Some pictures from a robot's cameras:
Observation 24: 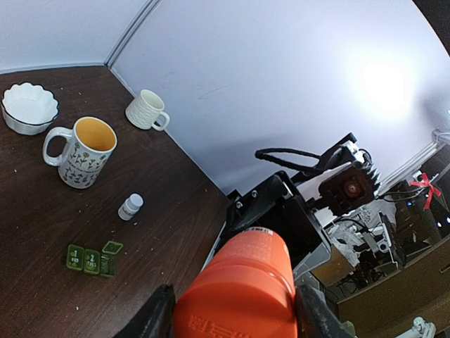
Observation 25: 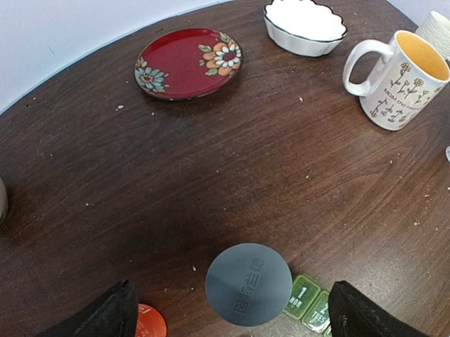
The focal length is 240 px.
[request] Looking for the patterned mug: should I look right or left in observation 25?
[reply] right
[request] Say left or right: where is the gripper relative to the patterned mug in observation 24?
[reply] right
